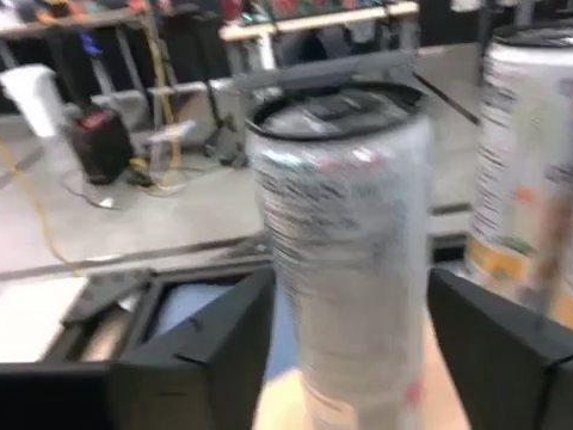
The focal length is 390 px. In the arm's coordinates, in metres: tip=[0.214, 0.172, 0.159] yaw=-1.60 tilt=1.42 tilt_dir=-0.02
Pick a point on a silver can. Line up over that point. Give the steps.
Silver can: at (340, 239)
Going straight down, the gripper lands at: (351, 285)
Error right in the picture ≈ -0.002 m
Error up in the picture ≈ 0.000 m
Picture right, in the arm's axes = (cos(yaw), sin(yaw)) = (cos(-1.60), sin(-1.60)) = (-0.029, -1.000)
Picture up, in the arm's axes = (-sin(yaw), cos(yaw)) = (1.000, -0.029)
Move = error right × picture right + error up × picture up = -0.002 × (-0.029, -1.000) + 0.000 × (1.000, -0.029) = (0.000, 0.002) m
Goal = tip + move = (0.214, 0.172) + (0.000, 0.002) = (0.214, 0.174) m
Distance to move = √(0.000² + 0.002²) = 0.002 m
Lined up already (within 0.02 m)? 0.002 < 0.02, so yes
